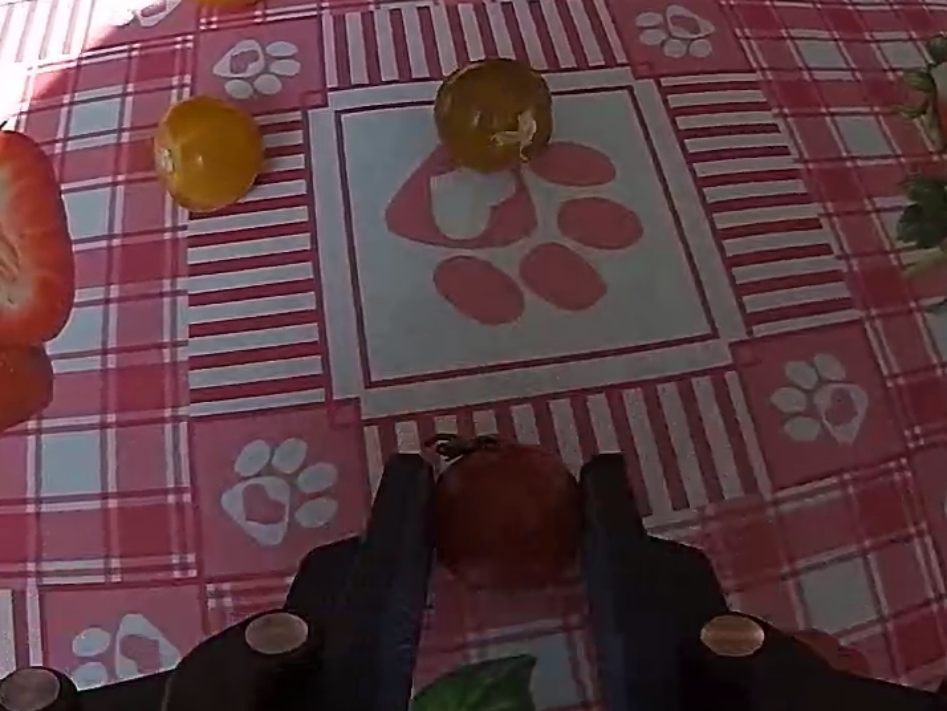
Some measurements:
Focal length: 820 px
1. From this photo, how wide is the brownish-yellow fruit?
2.2 centimetres
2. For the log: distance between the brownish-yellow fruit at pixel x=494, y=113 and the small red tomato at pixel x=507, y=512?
7.1 centimetres
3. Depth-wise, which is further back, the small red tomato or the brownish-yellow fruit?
the brownish-yellow fruit
